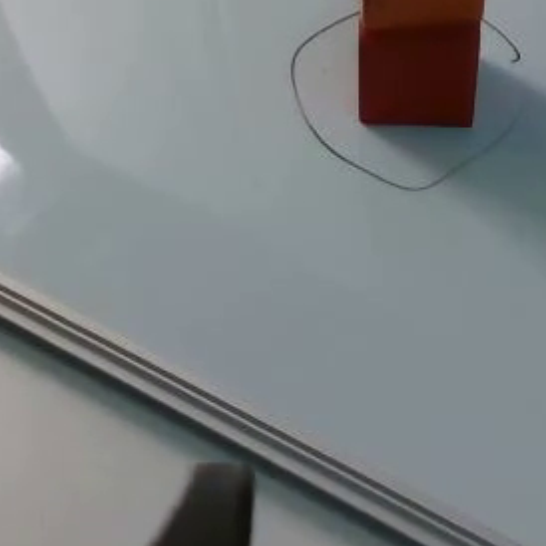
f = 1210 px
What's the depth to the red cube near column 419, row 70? Somewhere near 51 cm.
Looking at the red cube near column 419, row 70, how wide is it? It's about 5 cm across.
